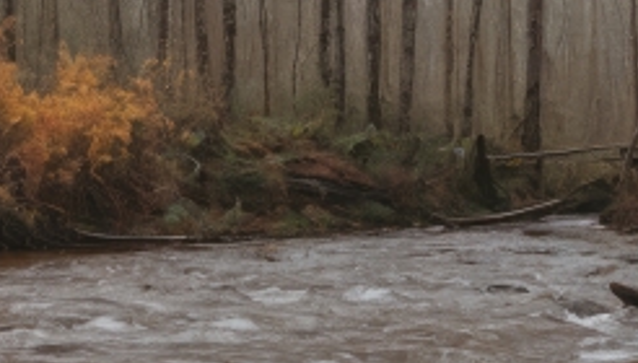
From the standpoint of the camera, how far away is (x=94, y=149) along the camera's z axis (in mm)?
13558

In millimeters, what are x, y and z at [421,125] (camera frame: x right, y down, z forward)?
(2421, -1327, 22167)

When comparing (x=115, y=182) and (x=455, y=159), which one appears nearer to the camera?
(x=115, y=182)

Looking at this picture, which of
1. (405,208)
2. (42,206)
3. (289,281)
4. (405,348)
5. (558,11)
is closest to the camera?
(405,348)

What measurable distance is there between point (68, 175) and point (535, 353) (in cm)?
838

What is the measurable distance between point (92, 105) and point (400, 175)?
622 centimetres

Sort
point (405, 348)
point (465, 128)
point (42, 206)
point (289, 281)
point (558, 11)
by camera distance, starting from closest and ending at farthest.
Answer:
point (405, 348) → point (289, 281) → point (42, 206) → point (465, 128) → point (558, 11)

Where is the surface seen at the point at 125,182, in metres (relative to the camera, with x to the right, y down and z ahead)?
(-2.97, 0.01, 14.51)

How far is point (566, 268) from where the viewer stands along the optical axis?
11.1 meters

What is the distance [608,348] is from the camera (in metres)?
6.77

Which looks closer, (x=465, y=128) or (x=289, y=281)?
(x=289, y=281)

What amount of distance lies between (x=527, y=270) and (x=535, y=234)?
4.40m

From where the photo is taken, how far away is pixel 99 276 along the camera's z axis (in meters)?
10.5

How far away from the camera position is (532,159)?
64.2 ft

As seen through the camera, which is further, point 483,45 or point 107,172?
point 483,45

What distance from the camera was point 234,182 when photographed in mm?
15895

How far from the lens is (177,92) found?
16332 millimetres

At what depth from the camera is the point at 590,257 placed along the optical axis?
1196 centimetres

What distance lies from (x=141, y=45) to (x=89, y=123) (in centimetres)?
1593

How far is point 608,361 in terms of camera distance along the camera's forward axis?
20.8 ft

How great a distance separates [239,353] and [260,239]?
8195mm

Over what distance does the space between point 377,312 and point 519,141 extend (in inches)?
516

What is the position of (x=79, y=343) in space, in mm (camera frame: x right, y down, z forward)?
(-1698, 1143, 6741)
